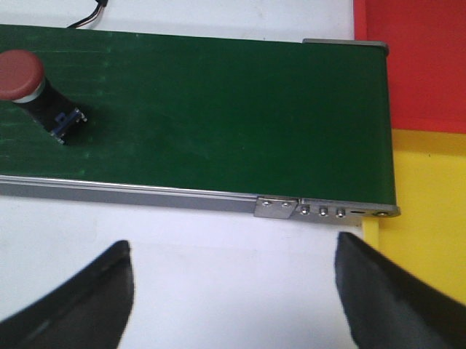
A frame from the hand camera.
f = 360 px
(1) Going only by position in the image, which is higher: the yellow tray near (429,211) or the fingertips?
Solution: The yellow tray near (429,211) is higher in the image.
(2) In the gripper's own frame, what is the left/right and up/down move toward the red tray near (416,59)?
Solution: You'd move 20.3cm right and 4.1cm up.
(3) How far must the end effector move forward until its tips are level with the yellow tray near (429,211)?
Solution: 21.4cm forward.
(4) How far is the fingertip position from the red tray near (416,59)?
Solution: Estimated at 38.7cm.
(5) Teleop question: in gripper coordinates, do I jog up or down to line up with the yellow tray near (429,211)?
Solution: You'd move down.
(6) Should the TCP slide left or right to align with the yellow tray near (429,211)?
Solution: Right, judging by the image.
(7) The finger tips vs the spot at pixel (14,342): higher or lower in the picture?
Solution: In the picture, the finger tips appear higher than the spot at pixel (14,342).
